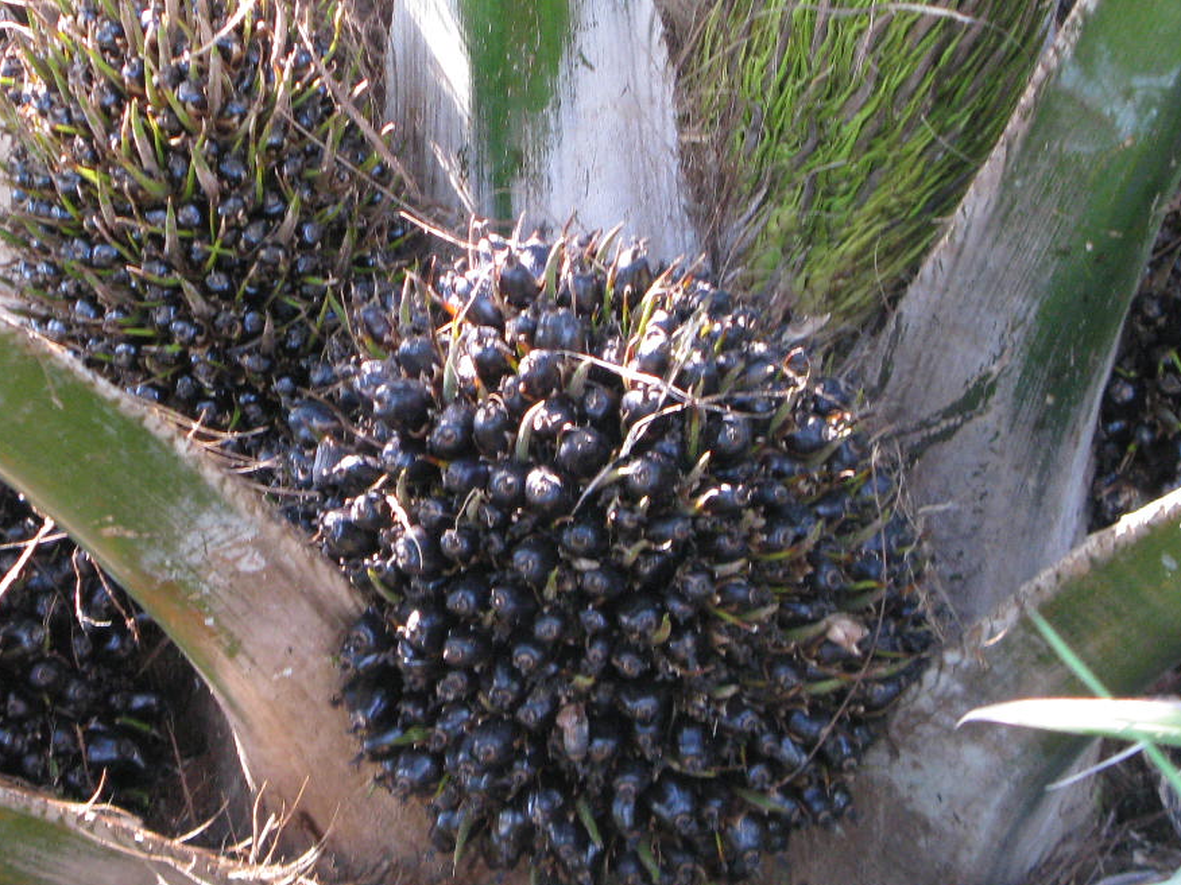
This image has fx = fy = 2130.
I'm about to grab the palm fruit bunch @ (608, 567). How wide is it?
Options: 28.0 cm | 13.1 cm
28.0 cm
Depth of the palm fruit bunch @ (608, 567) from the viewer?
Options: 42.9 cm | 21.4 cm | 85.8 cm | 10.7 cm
85.8 cm
